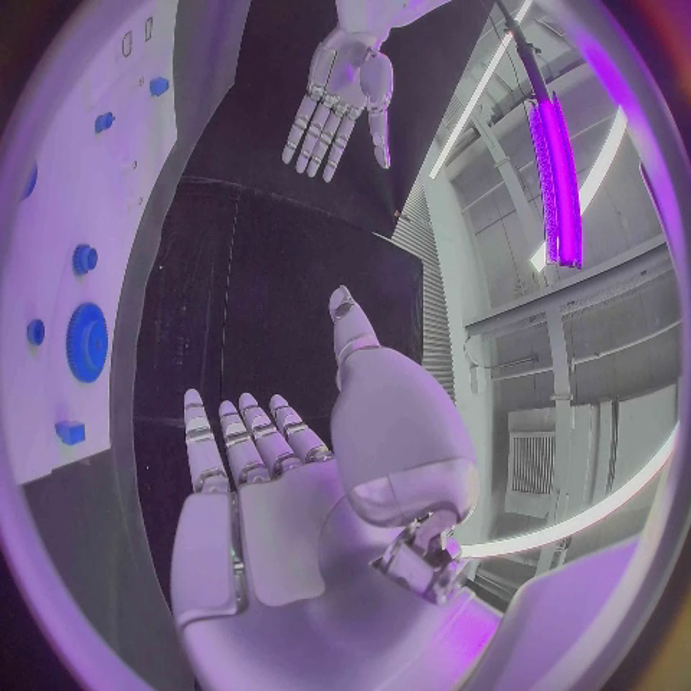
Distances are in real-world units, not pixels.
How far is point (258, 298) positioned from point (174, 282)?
0.33 metres

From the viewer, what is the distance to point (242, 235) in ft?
2.25

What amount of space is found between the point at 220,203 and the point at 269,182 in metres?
0.22

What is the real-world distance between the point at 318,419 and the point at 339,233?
68.8 cm

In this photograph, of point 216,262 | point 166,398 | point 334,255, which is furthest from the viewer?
point 334,255

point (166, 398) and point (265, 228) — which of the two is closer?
point (166, 398)

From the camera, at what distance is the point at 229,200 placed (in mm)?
656

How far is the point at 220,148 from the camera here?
0.55 metres

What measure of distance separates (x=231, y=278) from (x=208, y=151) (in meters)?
0.46

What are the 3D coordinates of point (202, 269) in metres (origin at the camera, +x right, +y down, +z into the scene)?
(-0.518, -0.229, 0.610)

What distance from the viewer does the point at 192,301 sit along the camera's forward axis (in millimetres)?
585

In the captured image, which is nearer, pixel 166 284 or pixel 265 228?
pixel 166 284

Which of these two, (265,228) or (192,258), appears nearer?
(192,258)

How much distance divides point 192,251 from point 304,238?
47.1 centimetres

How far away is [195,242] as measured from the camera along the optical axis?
588 mm

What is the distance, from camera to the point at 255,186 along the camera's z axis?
69.0cm

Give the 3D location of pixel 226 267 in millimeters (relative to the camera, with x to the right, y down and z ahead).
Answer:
(-436, -244, 661)

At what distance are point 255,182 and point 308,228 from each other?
295mm

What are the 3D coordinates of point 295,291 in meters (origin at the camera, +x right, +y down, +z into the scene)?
(-0.173, -0.175, 0.766)

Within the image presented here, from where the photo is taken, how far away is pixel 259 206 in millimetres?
715

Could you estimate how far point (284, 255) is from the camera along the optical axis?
2.484ft

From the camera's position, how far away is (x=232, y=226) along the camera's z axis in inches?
26.37

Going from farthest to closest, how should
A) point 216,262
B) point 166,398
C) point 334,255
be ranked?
1. point 334,255
2. point 216,262
3. point 166,398
